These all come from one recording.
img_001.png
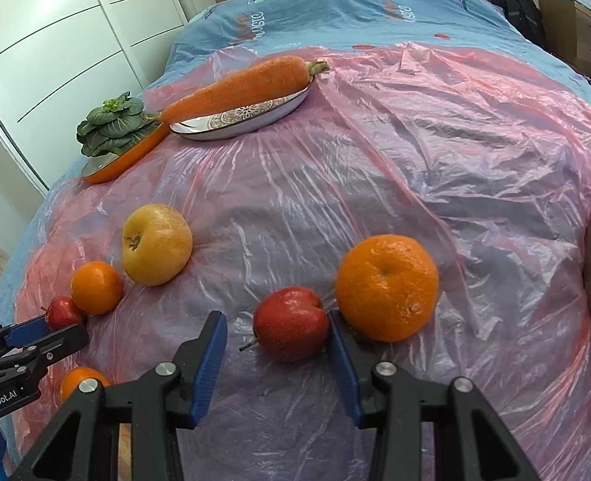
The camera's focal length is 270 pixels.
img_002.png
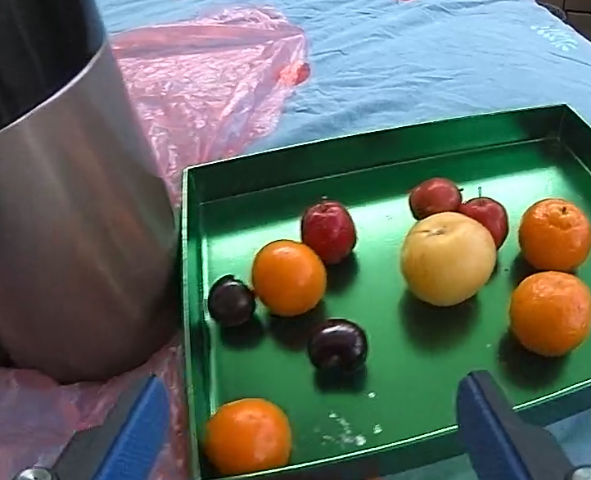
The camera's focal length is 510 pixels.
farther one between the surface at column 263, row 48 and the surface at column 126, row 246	the surface at column 263, row 48
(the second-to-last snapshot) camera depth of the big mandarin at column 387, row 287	0.094 m
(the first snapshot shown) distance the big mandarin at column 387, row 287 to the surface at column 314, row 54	0.368 m
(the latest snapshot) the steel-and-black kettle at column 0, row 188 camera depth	0.179 m
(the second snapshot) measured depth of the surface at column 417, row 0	0.646 m
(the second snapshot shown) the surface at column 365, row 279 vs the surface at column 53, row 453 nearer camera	the surface at column 53, row 453
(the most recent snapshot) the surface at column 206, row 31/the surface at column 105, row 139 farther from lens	the surface at column 206, row 31
